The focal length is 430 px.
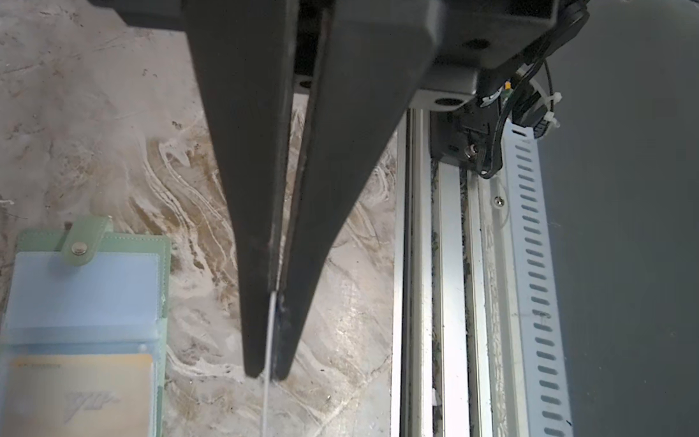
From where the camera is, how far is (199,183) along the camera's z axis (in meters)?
0.333

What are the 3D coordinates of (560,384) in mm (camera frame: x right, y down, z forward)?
(163, 126, 387)

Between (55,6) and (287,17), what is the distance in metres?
0.398

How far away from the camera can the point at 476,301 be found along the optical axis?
0.390m

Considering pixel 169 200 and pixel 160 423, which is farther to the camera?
pixel 169 200

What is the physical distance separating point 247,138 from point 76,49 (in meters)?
0.357

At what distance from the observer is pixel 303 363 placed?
0.309 metres

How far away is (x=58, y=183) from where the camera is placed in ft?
0.940

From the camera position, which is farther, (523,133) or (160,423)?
(523,133)

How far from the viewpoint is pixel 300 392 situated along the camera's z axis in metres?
0.299

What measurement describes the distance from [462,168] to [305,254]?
380 millimetres

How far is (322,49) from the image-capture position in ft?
0.260

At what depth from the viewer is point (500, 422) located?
0.352m

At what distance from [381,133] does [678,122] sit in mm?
646

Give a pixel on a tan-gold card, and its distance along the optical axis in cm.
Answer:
[77,409], 22.9 cm

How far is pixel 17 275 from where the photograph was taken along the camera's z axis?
244mm

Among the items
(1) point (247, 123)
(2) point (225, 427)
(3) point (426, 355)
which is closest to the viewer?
(1) point (247, 123)

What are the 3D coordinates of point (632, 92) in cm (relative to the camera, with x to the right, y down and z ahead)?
(32.4, -13.8, 60.4)
